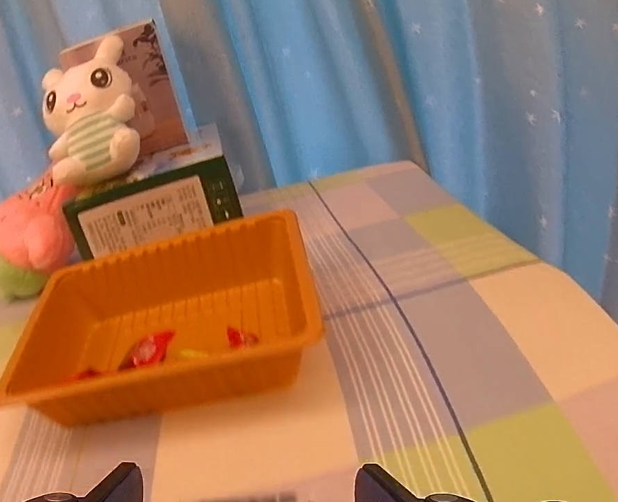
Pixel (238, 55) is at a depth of 80.6 cm.
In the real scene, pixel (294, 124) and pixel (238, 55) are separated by 17.3 cm, point to point.
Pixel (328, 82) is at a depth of 88.7 cm.
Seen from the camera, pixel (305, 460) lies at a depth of 32.8 cm.
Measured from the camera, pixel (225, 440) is 35.6 cm away.
